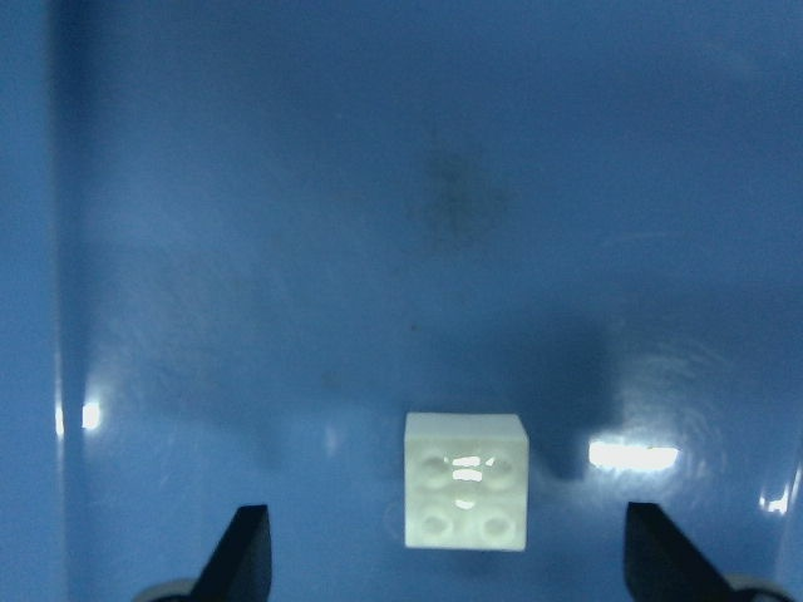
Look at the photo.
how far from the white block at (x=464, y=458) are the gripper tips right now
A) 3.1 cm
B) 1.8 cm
B
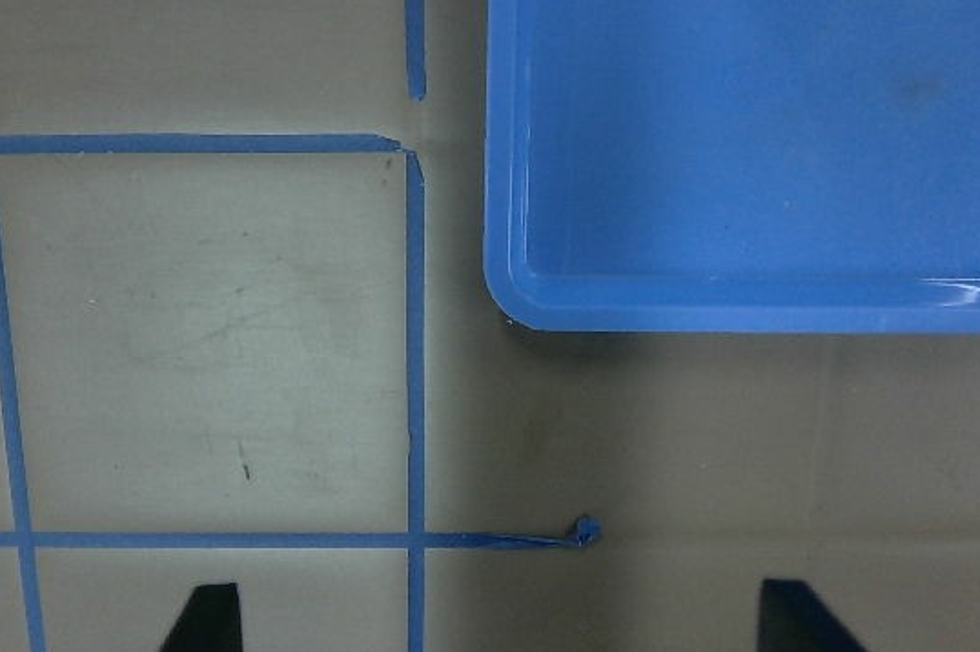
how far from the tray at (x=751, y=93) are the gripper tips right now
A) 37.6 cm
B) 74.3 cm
A
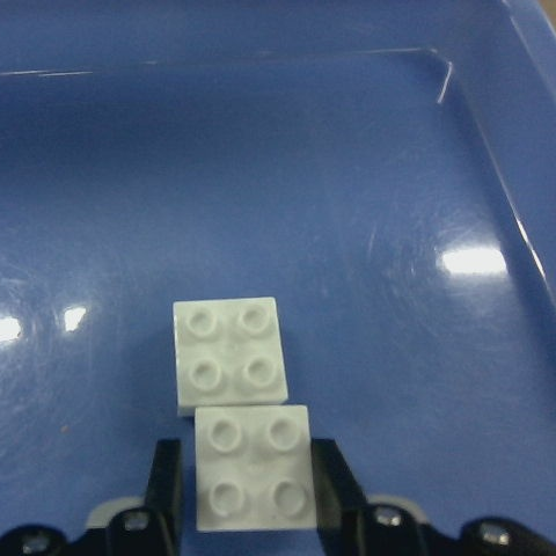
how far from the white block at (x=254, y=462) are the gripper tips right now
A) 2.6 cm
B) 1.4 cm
B
